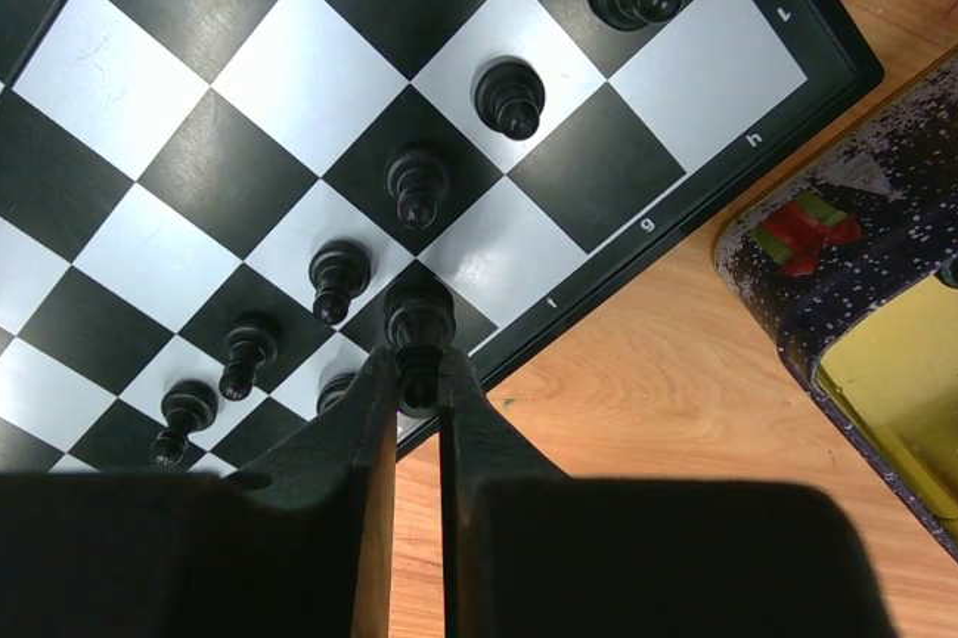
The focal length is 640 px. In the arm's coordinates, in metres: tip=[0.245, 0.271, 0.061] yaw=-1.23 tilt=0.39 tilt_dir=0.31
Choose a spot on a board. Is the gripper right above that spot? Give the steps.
Board: at (130, 99)
Going straight down, the gripper lands at: (424, 330)
Gap right in the picture ≈ -0.066 m
Gap up in the picture ≈ 0.056 m
Picture right, in the arm's axes = (cos(yaw), sin(yaw)) = (cos(-1.23), sin(-1.23)) = (0.334, -0.942)
Picture up, in the arm's axes = (-sin(yaw), cos(yaw)) = (0.942, 0.334)
Move = gap right * picture right + gap up * picture up = -0.066 * (0.334, -0.942) + 0.056 * (0.942, 0.334) = (0.031, 0.081) m
New position = tip + move = (0.245, 0.271) + (0.031, 0.081) = (0.276, 0.352) m
Length of the move = sqrt(0.031^2 + 0.081^2) = 0.087 m
Lined up (within 0.02 m)? 0.087 >= 0.02, so no
